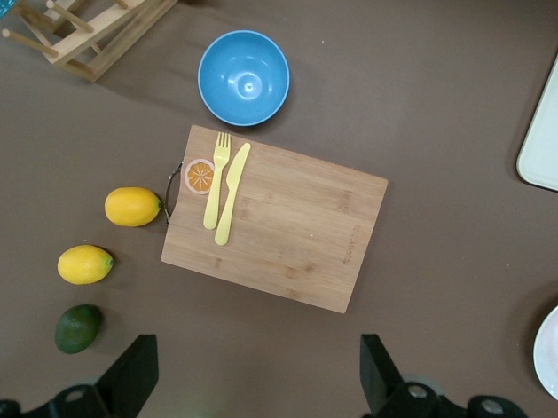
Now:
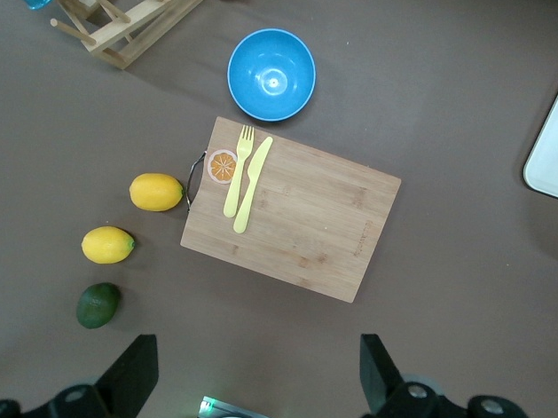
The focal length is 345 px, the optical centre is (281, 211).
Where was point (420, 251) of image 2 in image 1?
[413, 255]
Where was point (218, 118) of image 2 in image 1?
[193, 126]
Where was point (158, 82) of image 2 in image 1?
[129, 92]
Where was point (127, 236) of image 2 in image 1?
[105, 254]
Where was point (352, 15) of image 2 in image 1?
[326, 12]
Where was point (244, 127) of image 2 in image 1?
[220, 134]
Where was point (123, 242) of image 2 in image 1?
[101, 261]
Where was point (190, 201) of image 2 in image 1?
[169, 215]
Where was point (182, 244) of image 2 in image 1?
[162, 260]
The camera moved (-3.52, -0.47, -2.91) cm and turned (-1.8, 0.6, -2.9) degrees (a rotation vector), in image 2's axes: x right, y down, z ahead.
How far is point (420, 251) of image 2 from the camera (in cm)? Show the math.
In image 1: (413, 255)
Lens distortion: small
Corrected for the turn = (413, 255) rotated by (1.8, -0.6, 2.9) degrees = (406, 250)
Shift in x = 406 - 420 = -14 px
Pixels from centre = 406 - 281 = 125 px
Depth = (focal length · move right - pixels from centre · move ahead) / shift = (345 · (-3.52) - 125 · (-2.91)) / (-14) = (-1214.4 - (-363.75)) / (-14) = -850.65 / (-14) = 60.8 cm
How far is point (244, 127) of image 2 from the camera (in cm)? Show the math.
In image 1: (220, 134)
Lens distortion: small
Corrected for the turn = (220, 134) rotated by (1.8, -0.6, 2.9) degrees = (220, 119)
Shift in x = 220 - 244 = -24 px
Pixels from centre = 220 - 281 = -61 px
Depth = (focal length · move right - pixels from centre · move ahead) / shift = (345 · (-3.52) - (-61) · (-2.91)) / (-24) = (-1214.4 - 177.51) / (-24) = -1391.91 / (-24) = 58.0 cm
